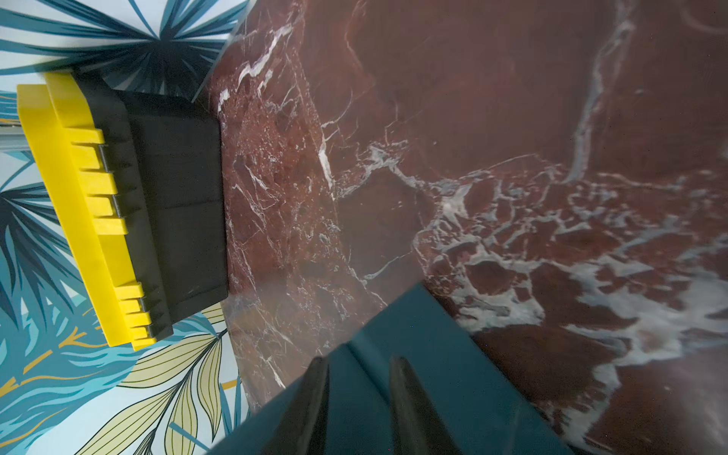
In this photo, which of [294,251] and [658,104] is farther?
[294,251]

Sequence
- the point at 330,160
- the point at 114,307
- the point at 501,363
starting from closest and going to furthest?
the point at 501,363
the point at 330,160
the point at 114,307

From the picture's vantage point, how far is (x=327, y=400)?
90mm

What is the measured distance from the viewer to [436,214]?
0.554ft

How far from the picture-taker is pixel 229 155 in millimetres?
369

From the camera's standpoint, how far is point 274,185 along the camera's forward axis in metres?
0.30

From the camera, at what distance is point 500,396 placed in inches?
5.84

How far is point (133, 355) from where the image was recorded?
526mm

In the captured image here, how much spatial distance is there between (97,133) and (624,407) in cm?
45.2

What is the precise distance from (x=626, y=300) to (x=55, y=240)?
0.76m

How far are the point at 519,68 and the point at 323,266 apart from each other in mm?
217

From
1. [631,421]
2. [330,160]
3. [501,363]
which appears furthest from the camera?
[330,160]

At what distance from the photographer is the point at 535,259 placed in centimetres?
13.6

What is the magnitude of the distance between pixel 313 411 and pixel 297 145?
8.92 inches

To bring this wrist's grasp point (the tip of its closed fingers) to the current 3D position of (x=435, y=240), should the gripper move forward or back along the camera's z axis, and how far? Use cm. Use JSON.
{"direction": "forward", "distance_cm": 7.9}

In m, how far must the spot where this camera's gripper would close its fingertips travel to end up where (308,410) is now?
0.03

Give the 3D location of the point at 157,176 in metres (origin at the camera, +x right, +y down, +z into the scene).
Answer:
(-0.256, -0.057, 0.327)

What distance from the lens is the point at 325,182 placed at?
0.782ft

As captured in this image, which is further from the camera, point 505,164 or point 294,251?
point 294,251

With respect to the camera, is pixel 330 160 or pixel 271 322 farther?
pixel 271 322

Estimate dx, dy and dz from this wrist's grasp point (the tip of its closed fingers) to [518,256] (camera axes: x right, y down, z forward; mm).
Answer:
(88, -34, 46)

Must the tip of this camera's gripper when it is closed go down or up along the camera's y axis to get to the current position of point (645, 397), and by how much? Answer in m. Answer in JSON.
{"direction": "down", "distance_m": 0.024}

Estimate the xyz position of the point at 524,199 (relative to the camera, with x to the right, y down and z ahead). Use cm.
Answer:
(8.7, -1.2, 13.3)

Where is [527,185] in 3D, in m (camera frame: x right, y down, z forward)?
(0.087, -0.018, 0.131)

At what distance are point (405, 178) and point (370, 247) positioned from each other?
0.07 meters

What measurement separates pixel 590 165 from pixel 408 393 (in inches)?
4.70

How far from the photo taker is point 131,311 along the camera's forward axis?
37.1cm
